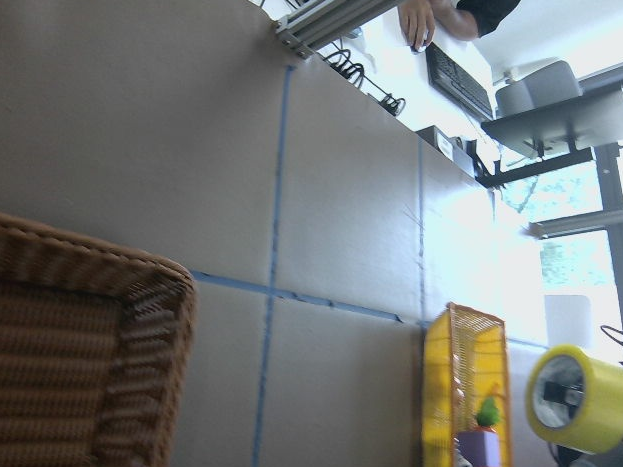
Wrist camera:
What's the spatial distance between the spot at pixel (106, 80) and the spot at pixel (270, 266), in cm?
28.0 cm
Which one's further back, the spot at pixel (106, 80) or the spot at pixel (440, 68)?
The spot at pixel (440, 68)
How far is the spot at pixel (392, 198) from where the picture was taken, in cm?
86.1 cm
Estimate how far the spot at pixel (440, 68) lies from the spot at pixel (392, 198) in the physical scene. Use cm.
65.9 cm
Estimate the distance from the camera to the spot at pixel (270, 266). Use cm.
59.6 cm
